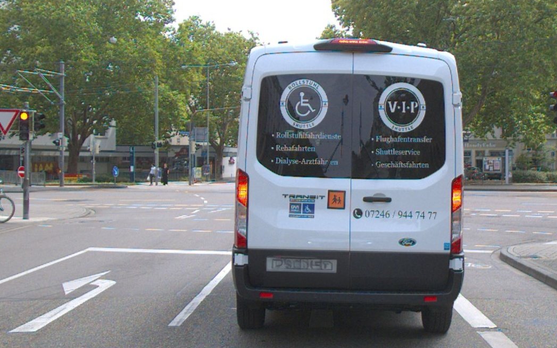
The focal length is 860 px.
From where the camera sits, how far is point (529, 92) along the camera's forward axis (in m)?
66.3

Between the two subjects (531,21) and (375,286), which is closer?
(375,286)

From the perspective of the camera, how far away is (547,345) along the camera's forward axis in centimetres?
741

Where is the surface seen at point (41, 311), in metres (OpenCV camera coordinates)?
(-2.56, 1.42, 9.58)

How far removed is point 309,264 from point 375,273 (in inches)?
22.0

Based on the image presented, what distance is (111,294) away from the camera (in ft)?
34.9

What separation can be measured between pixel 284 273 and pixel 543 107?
69055 millimetres

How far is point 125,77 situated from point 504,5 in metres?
37.7

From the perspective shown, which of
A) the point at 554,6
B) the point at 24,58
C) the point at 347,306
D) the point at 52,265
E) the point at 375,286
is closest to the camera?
the point at 375,286

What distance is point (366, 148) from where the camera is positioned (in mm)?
7068

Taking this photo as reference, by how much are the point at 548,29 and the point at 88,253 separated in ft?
156

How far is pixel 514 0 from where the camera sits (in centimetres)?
5628

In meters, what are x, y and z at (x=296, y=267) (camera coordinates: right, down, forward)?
(0.15, 0.74, 7.17)

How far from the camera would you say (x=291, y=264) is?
23.5 ft

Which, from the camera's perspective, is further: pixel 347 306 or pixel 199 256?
pixel 199 256

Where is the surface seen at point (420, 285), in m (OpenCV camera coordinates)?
(1.18, 0.88, 7.05)

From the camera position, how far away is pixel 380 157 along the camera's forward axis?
7.07 m

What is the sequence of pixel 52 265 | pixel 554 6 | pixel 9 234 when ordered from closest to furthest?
pixel 52 265 → pixel 9 234 → pixel 554 6

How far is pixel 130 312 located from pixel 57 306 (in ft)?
3.82

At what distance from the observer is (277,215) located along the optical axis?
7.11 metres

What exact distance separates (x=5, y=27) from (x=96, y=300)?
3013 inches

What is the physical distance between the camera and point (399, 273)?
7.00 m
